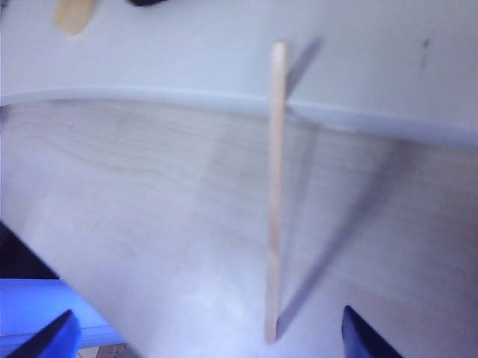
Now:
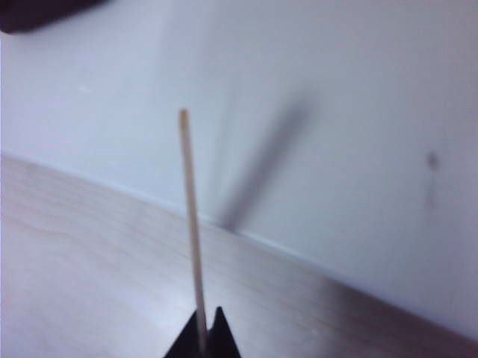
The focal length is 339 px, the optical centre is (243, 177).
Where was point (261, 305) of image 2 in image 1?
[316, 192]
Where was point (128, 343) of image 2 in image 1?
[213, 232]
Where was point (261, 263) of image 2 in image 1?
[317, 165]
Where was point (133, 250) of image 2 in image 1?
[216, 169]
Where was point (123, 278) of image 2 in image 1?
[209, 189]
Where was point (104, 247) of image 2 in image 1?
[193, 170]
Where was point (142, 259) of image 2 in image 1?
[224, 174]
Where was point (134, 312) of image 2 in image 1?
[217, 211]
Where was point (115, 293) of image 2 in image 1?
[202, 200]
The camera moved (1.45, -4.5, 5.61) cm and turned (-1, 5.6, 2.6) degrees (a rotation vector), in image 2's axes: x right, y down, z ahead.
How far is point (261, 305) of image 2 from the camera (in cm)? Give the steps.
Match in image 1: (316, 192)
Lens distortion: small
Corrected for the turn = (316, 192) rotated by (1, -5.6, -2.6) degrees = (282, 183)
Shift in y = 183 − 305 = -122 px
Pixels from centre = 183 − 177 = 6 px
Depth = (focal length × move down − pixels from centre × move ahead) / shift = (339 × (-4.5) − 6 × 5.61) / (-122) = (-1525.5 − 33.66) / (-122) = -1559.16 / (-122) = 12.8 cm
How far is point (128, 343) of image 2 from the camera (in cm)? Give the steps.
Match in image 1: (213, 232)
Lens distortion: small
Corrected for the turn = (213, 232) rotated by (1, -5.6, -2.6) degrees = (182, 229)
Shift in y = 229 − 343 = -114 px
Pixels from centre = 229 − 177 = 52 px
Depth = (focal length × move down − pixels from centre × move ahead) / shift = (339 × (-4.5) − 52 × 5.61) / (-114) = (-1525.5 − 291.72) / (-114) = -1817.22 / (-114) = 15.9 cm
